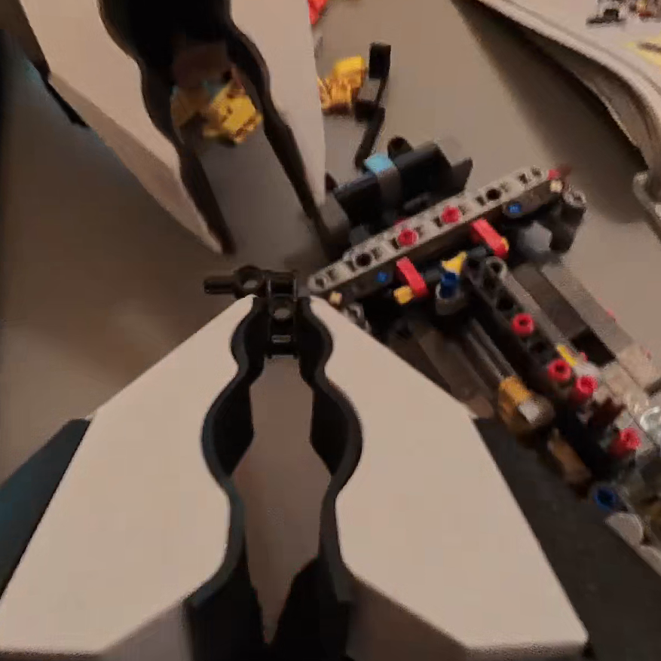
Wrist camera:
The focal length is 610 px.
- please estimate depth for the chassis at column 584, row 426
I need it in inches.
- 6.2 inches
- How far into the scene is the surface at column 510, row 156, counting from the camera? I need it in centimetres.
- 25.2 centimetres
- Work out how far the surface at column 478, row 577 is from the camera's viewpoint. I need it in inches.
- 2.8 inches
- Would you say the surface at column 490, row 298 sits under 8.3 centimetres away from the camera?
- no
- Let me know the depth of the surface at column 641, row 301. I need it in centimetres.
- 21.3 centimetres
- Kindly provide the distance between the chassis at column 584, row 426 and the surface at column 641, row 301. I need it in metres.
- 0.076 metres
